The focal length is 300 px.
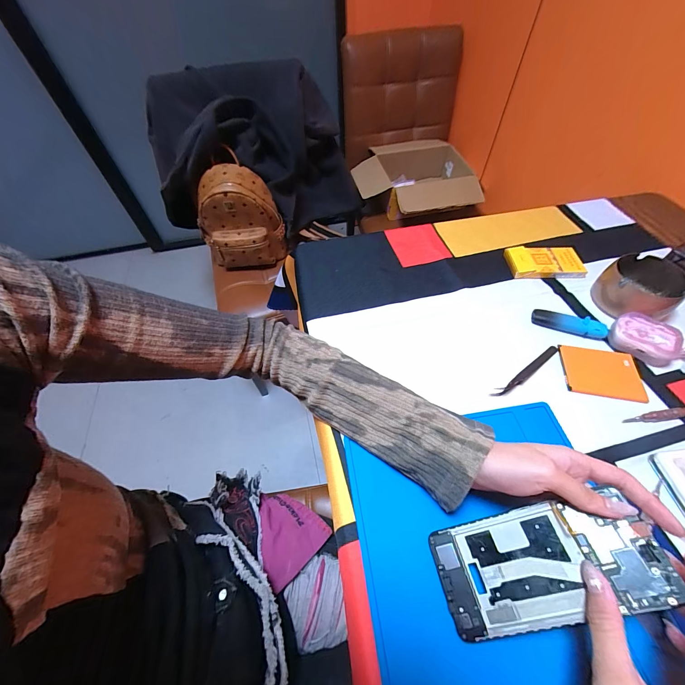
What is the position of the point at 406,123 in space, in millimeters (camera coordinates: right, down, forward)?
(233, -798, 1099)

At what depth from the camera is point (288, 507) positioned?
0.45 meters

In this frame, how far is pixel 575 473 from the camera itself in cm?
23.0

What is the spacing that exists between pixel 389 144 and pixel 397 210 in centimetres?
32.2

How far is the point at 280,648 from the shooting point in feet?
1.02

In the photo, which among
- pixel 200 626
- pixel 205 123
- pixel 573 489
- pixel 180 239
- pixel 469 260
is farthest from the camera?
pixel 180 239

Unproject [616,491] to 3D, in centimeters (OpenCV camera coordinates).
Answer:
(20.4, 11.1, 22.6)

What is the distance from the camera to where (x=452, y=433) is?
0.841 feet

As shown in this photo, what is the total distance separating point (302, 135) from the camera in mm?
842

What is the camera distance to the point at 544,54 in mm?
806

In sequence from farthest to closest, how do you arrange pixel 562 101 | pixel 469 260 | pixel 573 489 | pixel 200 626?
pixel 562 101
pixel 469 260
pixel 200 626
pixel 573 489

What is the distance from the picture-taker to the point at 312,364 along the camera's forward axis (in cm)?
31.7

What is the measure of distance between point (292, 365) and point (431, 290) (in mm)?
239

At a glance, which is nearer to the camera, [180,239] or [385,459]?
[385,459]

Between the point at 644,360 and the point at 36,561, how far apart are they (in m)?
0.57

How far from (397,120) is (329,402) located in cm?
117.1

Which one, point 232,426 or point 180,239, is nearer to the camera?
point 232,426

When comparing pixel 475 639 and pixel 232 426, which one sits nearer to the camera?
pixel 475 639

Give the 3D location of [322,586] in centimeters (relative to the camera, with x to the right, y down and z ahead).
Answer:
(-2.6, 32.1, 39.8)

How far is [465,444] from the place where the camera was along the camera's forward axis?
0.25 metres

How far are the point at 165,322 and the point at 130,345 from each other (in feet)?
0.10

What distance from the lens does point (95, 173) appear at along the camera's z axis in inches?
57.04

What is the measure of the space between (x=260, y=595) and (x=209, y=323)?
30.2 centimetres
